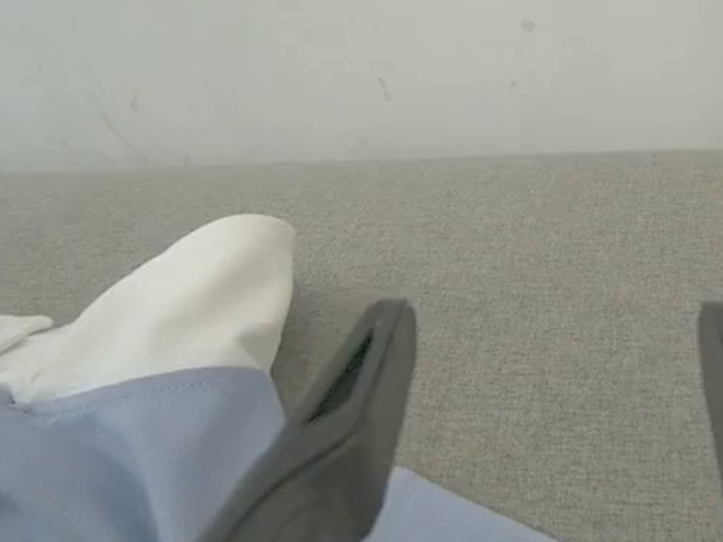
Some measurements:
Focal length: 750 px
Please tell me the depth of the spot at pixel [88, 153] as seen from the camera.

Maybe 765 mm.

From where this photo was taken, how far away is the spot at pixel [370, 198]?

Depth: 455 mm.

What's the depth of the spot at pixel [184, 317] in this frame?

Estimated at 297 mm.

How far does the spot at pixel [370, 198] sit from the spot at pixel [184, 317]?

Estimated: 183 mm.

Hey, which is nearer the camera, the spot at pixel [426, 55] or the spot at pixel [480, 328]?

The spot at pixel [480, 328], by the look of it.

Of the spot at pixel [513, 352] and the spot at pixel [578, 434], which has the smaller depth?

The spot at pixel [578, 434] is in front.

